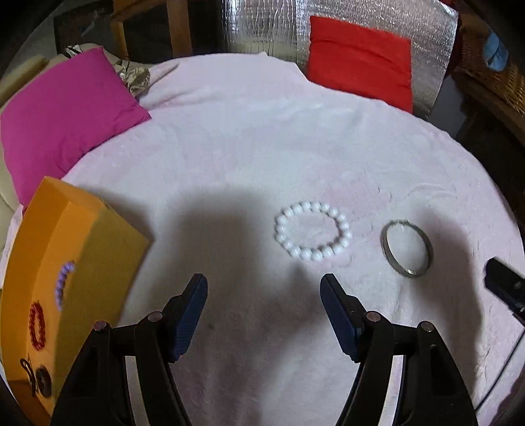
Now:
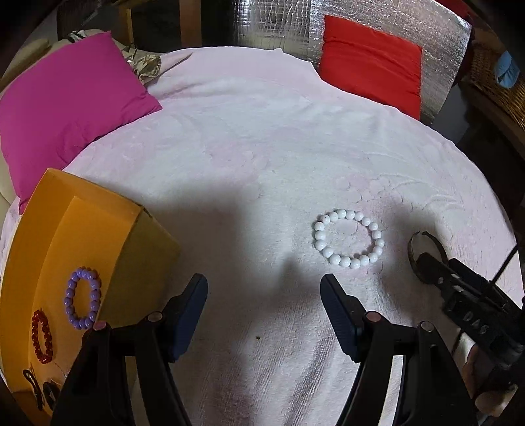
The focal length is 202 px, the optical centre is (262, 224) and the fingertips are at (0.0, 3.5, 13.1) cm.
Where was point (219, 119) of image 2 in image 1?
[199, 125]
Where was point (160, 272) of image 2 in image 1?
[127, 262]
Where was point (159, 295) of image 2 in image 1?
[127, 285]
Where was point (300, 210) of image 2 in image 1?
[263, 204]
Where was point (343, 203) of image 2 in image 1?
[309, 195]
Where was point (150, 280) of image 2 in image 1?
[119, 271]
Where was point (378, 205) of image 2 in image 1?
[350, 195]
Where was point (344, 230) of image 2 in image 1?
[308, 222]
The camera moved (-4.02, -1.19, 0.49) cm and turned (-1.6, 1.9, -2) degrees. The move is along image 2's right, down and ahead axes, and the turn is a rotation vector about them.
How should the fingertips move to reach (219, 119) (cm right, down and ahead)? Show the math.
Same point in image 1: (199, 125)
Lens distortion: too large to triangulate
Estimated depth: about 28.0 cm
Right of the camera: about -6.7 cm
Down from the camera: about -16.4 cm
From the fingertips = (right, down, depth) - fingertips = (-6.7, -16.4, 28.0) - (0.0, 3.5, 13.1) = (-6.7, -19.9, 14.9) cm
Would closing now pinch that exact spot? no
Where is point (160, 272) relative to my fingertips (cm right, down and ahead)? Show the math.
Same point in image 1: (127, 262)
Lens distortion: too large to triangulate
Estimated depth: about 12.3 cm
Right of the camera: about -7.0 cm
Down from the camera: about 3.3 cm
From the fingertips = (right, down, depth) - fingertips = (-7.0, 3.3, 12.3) - (0.0, 3.5, 13.1) = (-7.0, -0.2, -0.8) cm
Would closing now pinch that exact spot? no
